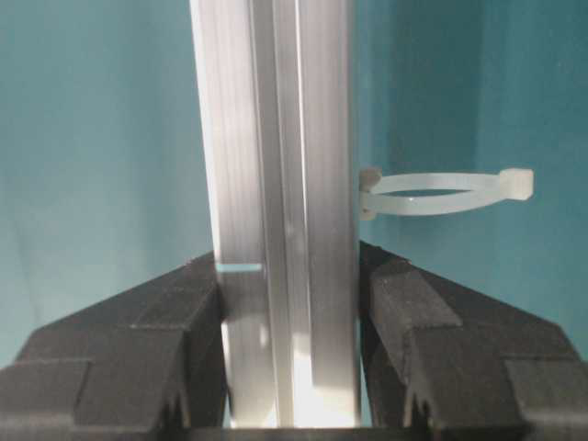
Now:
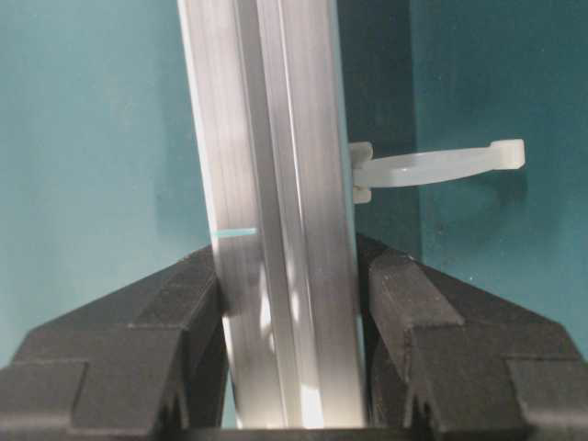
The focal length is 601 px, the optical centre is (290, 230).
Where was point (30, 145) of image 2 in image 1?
[155, 78]
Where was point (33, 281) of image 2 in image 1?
[149, 164]
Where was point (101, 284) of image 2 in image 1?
[191, 167]
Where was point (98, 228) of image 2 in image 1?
[192, 131]
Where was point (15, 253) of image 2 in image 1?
[139, 145]
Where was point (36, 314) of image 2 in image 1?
[149, 185]
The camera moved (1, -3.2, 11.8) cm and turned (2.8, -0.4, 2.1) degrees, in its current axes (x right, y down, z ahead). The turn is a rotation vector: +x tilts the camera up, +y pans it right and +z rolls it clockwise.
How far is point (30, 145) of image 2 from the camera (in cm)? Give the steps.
In image 1: (155, 78)
Lens distortion: small
Without the rotation = (155, 78) rotated by (-2.8, 0.4, -2.1) degrees = (156, 114)
Parallax in x = 156 - 30 = 126 px
Pixels from centre = 156 - 290 = -134 px
Depth = (focal length * move right - pixels from centre * move ahead) / parallax = (601 * 1 - (-134) * 11.8) / 126 = (601 - (-1581.2)) / 126 = 2182.2 / 126 = 17.3 cm
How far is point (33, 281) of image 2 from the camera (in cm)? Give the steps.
In image 1: (149, 164)
Lens distortion: small
Without the rotation = (149, 164) rotated by (-2.8, 0.4, -2.1) degrees = (152, 199)
Parallax in x = 152 - 33 = 119 px
Pixels from centre = 152 - 290 = -138 px
Depth = (focal length * move right - pixels from centre * move ahead) / parallax = (601 * 1 - (-138) * 11.8) / 119 = (601 - (-1628.4)) / 119 = 2229.4 / 119 = 18.7 cm
